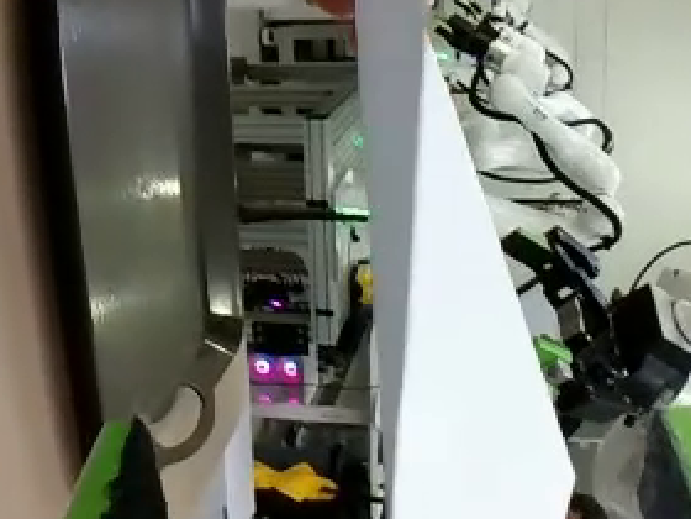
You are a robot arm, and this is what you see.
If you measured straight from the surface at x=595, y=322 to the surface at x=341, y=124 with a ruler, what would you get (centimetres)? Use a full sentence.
Measured in 3D, the distance from the surface at x=595, y=322 to the surface at x=341, y=124 is 162.7 cm.
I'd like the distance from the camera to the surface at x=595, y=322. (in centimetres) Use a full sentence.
From the viewpoint of this photo, the surface at x=595, y=322 is 66.2 cm away.
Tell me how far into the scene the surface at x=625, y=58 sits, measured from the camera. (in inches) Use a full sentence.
The range from the camera to the surface at x=625, y=58 is 188.5 in.
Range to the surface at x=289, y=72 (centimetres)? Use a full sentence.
The camera sees the surface at x=289, y=72 at a depth of 303.7 cm.
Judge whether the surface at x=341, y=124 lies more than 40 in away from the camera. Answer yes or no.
yes
